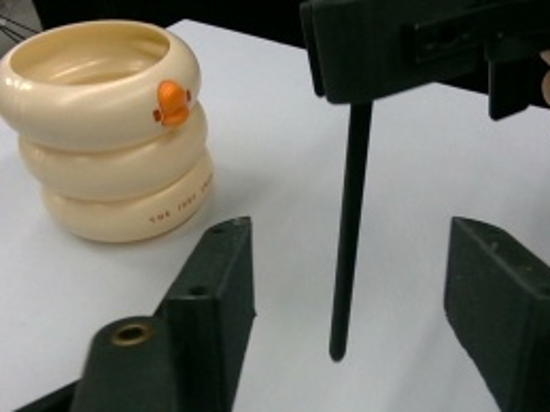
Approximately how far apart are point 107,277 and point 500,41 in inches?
9.17

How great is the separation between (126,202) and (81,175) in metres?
0.027

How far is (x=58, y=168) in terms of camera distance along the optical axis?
24.7 cm

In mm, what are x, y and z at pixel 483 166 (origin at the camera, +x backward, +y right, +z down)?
(-334, 156, -30)

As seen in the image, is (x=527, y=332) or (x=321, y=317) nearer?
(x=527, y=332)

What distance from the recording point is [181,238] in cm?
28.9

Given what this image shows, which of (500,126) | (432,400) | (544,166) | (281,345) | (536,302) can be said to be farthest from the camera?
(500,126)

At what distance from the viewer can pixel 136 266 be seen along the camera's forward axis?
273 mm

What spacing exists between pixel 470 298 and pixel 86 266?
0.238m

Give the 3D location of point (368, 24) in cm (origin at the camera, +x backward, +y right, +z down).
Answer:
(-10.3, 2.1, -4.1)

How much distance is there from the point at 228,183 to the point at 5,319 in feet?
0.501

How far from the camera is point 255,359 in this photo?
227 millimetres

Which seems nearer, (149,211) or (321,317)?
(321,317)

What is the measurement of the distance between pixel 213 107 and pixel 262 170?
0.097 metres

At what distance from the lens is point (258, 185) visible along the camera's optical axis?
0.324m

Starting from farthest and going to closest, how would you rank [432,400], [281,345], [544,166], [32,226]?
1. [544,166]
2. [32,226]
3. [281,345]
4. [432,400]

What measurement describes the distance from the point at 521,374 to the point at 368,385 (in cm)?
15.6

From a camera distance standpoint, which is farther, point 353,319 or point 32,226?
point 32,226

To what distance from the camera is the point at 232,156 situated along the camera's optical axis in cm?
35.1

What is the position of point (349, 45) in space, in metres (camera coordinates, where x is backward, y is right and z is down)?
(-0.105, 0.017, -0.037)

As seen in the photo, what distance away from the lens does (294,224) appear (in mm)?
297

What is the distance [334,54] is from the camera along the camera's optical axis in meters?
0.107

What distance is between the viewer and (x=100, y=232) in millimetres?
271
